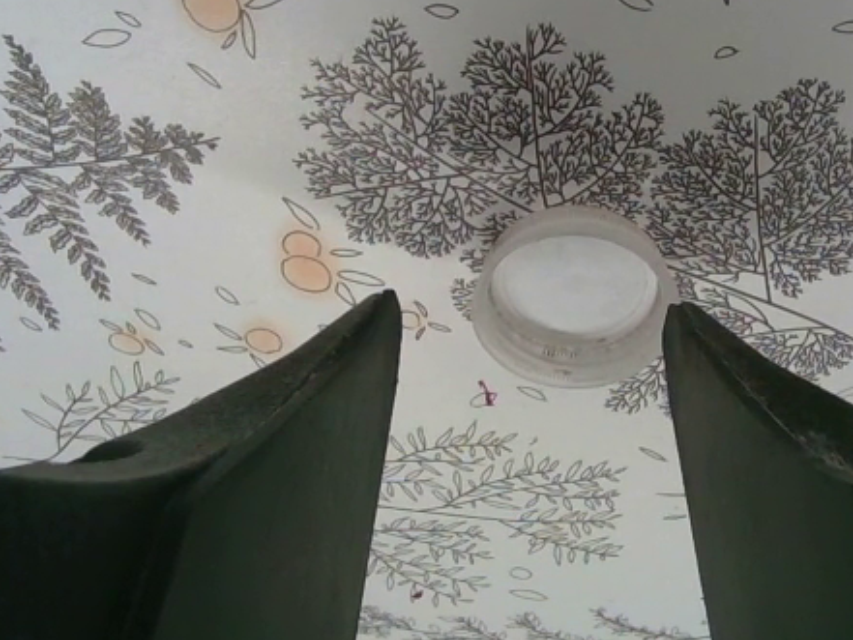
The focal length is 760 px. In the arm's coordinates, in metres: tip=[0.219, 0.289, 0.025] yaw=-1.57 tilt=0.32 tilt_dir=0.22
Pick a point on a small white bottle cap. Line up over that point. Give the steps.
Small white bottle cap: pixel (577, 287)
Where the gripper would land: (536, 266)
Error right in the image ≈ 0.009 m
Error up in the image ≈ -0.005 m
Image right, in the arm's axes = (cos(yaw), sin(yaw)) = (cos(-1.57), sin(-1.57)) = (0.001, -1.000)
Image up, in the arm's axes = (-sin(yaw), cos(yaw)) = (1.000, 0.001)
Move = error right · image right + error up · image up = 0.009 · (0.001, -1.000) + (-0.005) · (1.000, 0.001) = (-0.005, -0.009) m
Target = tip + move = (0.219, 0.289) + (-0.005, -0.009) = (0.214, 0.280) m
Length of the move = √((-0.005)² + (-0.009)²) = 0.010 m
Lined up before the move (within 0.02 m)? 0.010 < 0.02, so yes
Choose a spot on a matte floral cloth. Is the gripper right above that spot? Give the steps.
Matte floral cloth: pixel (275, 26)
Where the gripper would land: (536, 266)
Error right in the image ≈ -0.047 m
Error up in the image ≈ 0.052 m
Image right, in the arm's axes = (cos(yaw), sin(yaw)) = (cos(-1.57), sin(-1.57)) = (0.001, -1.000)
Image up, in the arm's axes = (-sin(yaw), cos(yaw)) = (1.000, 0.001)
Move = error right · image right + error up · image up = -0.047 · (0.001, -1.000) + 0.052 · (1.000, 0.001) = (0.052, 0.047) m
Target = tip + move = (0.219, 0.289) + (0.052, 0.047) = (0.271, 0.336) m
Length of the move = √(0.052² + 0.047²) = 0.070 m
Lined up (within 0.02 m)? 0.070 ≥ 0.02, so no
